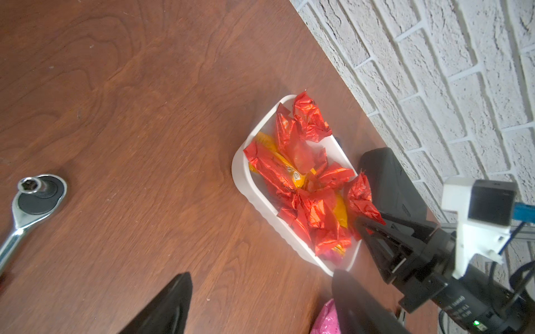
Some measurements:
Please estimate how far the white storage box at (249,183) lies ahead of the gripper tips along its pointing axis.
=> 12.0cm
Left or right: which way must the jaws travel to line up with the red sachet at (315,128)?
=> right
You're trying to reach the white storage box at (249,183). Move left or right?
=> left
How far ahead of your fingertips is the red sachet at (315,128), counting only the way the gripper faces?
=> 20.4cm
